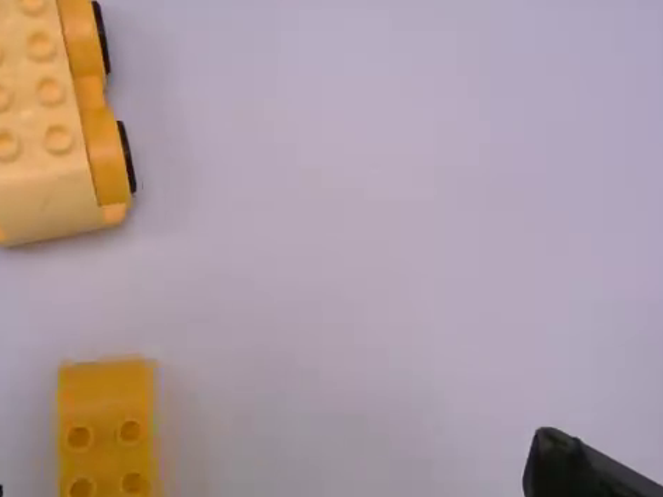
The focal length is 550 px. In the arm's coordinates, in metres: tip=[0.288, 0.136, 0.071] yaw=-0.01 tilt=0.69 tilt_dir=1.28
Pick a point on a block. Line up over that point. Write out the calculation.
Block: at (108, 451)
Going straight down, the gripper lands at: (192, 419)
Error right in the image ≈ -0.029 m
Error up in the image ≈ -0.008 m
Image right, in the arm's axes = (cos(yaw), sin(yaw)) = (cos(-0.01), sin(-0.01)) = (1.000, -0.010)
Image up, in the arm's axes = (-sin(yaw), cos(yaw)) = (0.010, 1.000)
Move = error right × image right + error up × image up = -0.029 × (1.000, -0.010) + (-0.008) × (0.010, 1.000) = (-0.029, -0.008) m
New position = tip + move = (0.288, 0.136) + (-0.029, -0.008) = (0.259, 0.128) m
Length of the move = √((-0.029)² + (-0.008)²) = 0.030 m
Lined up to begin with (within 0.02 m)? 0.030 ≥ 0.02, so no
